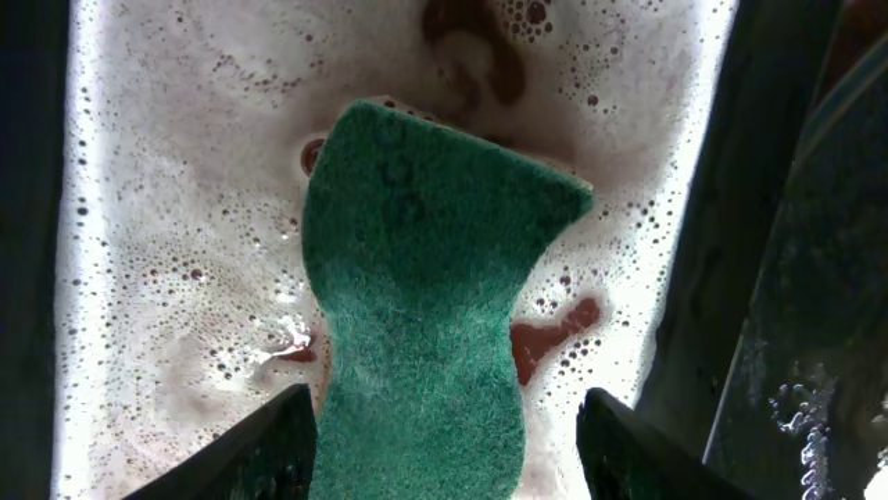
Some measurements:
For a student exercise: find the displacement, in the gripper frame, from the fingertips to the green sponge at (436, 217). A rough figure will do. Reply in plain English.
You'd move 2 mm left, 31 mm up and 33 mm forward.

